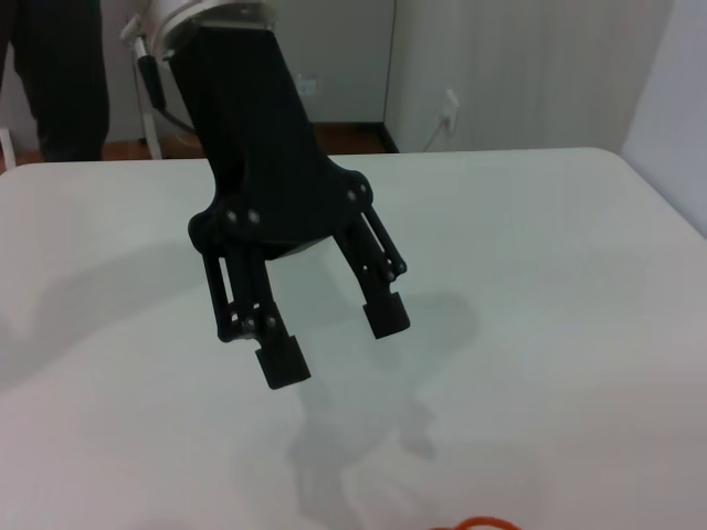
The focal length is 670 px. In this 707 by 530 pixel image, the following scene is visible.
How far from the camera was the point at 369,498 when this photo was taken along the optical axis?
36.8cm

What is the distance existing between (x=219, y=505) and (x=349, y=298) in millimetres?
187

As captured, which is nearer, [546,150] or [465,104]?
[546,150]

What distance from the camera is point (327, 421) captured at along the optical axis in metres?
0.41

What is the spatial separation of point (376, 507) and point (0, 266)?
32.4cm

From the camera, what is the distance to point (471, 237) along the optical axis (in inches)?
22.61

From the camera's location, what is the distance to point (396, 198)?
0.61 m

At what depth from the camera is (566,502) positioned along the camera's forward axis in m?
0.38

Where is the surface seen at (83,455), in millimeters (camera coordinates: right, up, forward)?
(-153, -104, 372)

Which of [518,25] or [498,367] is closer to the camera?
[498,367]

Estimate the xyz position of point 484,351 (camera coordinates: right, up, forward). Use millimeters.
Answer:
(86, -59, 467)

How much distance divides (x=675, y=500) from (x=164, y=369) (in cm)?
31.5

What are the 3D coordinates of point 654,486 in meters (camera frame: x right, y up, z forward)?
(0.171, -0.128, 0.394)

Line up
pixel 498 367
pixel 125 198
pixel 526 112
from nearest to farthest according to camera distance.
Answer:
pixel 498 367, pixel 125 198, pixel 526 112

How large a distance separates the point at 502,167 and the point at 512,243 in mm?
133

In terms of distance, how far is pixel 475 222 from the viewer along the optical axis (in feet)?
1.95

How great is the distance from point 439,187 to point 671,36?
26.2cm

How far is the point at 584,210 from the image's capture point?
2.062 ft

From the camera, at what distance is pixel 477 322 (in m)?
0.49

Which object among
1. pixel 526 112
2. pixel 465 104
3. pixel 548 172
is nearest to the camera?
pixel 548 172

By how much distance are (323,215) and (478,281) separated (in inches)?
11.00

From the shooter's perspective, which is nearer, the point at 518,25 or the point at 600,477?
the point at 600,477

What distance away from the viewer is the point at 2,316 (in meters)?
0.45
